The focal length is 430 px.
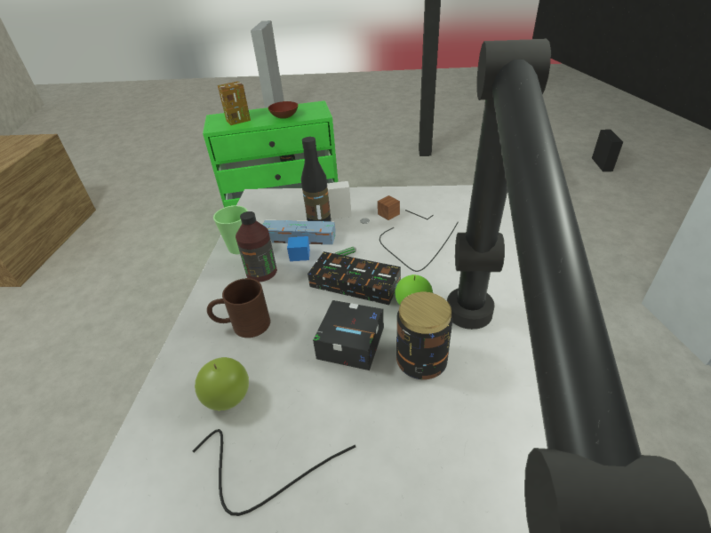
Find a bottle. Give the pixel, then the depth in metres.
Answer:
(255, 249), 0.882 metres

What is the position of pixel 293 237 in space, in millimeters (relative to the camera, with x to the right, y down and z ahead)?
(-142, -66, 993)

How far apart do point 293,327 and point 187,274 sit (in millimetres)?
1608

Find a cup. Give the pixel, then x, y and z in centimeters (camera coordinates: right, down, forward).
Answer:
(229,228), at (-28.0, -8.4, 96.1)

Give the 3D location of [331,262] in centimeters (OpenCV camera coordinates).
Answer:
(-5.0, -0.8, 91.4)

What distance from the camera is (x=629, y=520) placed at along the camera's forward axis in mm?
218

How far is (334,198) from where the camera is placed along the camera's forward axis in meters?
1.078

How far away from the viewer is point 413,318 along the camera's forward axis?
25.78 inches

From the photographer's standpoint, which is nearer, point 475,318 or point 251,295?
point 475,318

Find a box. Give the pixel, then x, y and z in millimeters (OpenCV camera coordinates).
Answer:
(355, 277), at (-1, 22, 872)

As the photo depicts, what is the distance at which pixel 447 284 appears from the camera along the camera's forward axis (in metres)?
0.898

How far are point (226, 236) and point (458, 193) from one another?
0.624 metres

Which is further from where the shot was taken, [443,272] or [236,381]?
[443,272]

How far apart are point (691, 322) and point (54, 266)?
119.45 inches

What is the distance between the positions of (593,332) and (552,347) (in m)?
0.028

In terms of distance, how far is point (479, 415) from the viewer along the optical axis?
664mm

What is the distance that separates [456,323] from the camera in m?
0.802

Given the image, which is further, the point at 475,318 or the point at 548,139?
the point at 475,318

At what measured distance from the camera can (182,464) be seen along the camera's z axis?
630mm

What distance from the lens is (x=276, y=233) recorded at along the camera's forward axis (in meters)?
1.026
